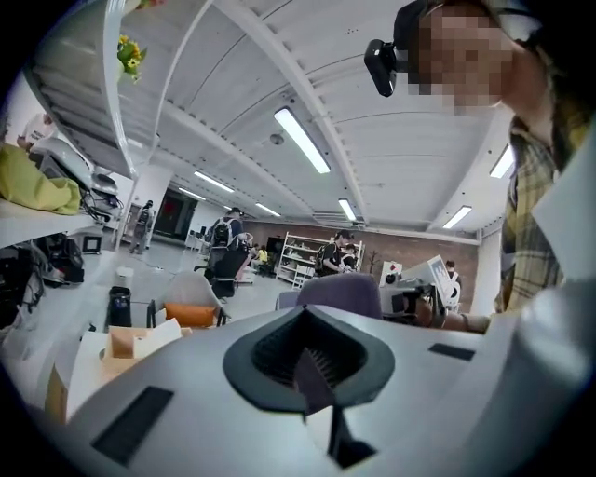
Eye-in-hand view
the spot at 224,131 observed depth: 2.05 m
shallower of the spot at 236,129 and the spot at 368,197: The spot at 236,129
estimated depth of the spot at 371,192: 2.97 m
